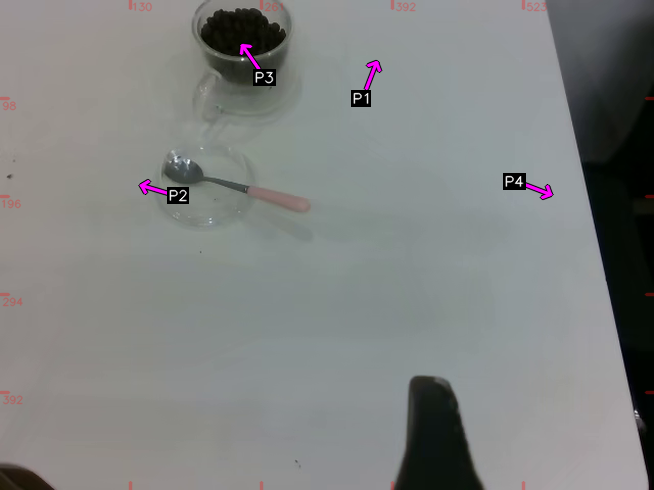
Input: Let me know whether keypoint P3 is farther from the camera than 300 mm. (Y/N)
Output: Y.
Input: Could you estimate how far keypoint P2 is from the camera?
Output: Around 538 mm.
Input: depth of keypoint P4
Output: Around 552 mm.
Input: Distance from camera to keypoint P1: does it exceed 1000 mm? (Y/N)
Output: N.
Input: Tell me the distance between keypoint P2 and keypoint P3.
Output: Around 152 mm.
